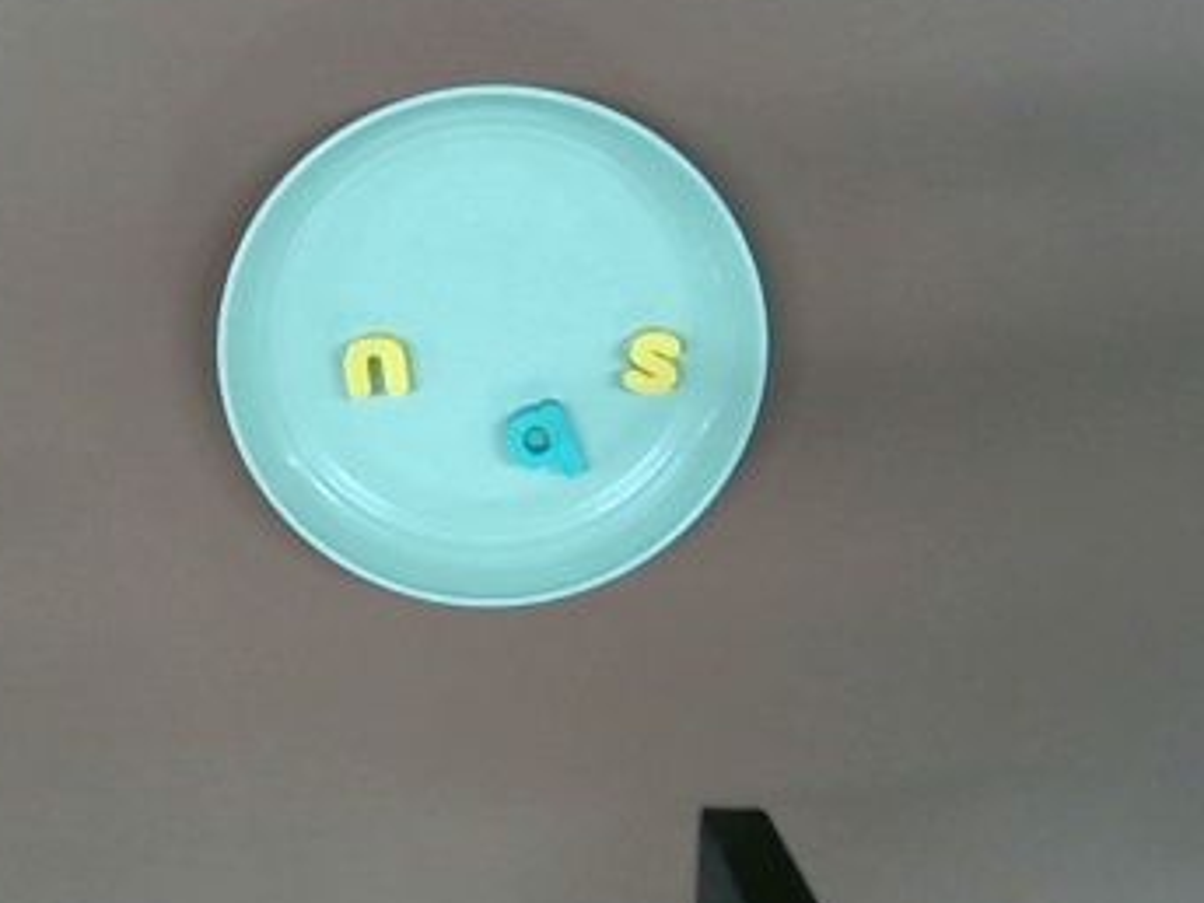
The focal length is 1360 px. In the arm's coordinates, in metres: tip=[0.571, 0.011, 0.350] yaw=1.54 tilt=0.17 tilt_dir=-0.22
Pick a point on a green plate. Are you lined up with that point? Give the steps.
Green plate: at (470, 201)
Spot straight below the gripper: (395, 240)
Offset right in the image ≈ 0.028 m
Offset up in the image ≈ 0.014 m
Image right, in the arm's axes = (cos(yaw), sin(yaw)) = (cos(1.54), sin(1.54)) = (0.031, 1.000)
Image up, in the arm's axes = (-sin(yaw), cos(yaw)) = (-1.000, 0.031)
Move = offset right × image right + offset up × image up = 0.028 × (0.031, 1.000) + 0.014 × (-1.000, 0.031) = (-0.013, 0.028) m
New position = tip + move = (0.571, 0.011) + (-0.013, 0.028) = (0.558, 0.039) m
Length of the move = √((-0.013)² + 0.028²) = 0.031 m
Lined up (within 0.02 m)? 0.031 ≥ 0.02, so no
